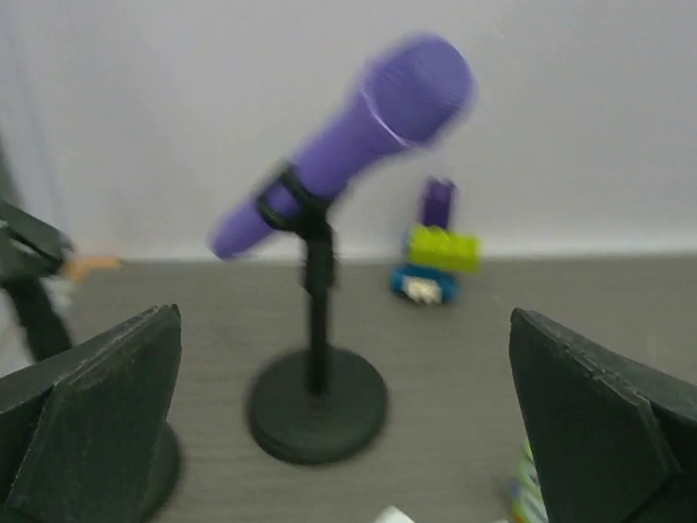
The answer for where the purple microphone is vertically in the image relative to the short black round-based mic holder seen at <317, 395> is up.
toward the small black mic holder seen at <9, 251>, the camera-relative depth direction for the short black round-based mic holder seen at <317, 395>: closer
Left/right direction to push the purple microphone to the small black mic holder seen at <9, 251>: left.
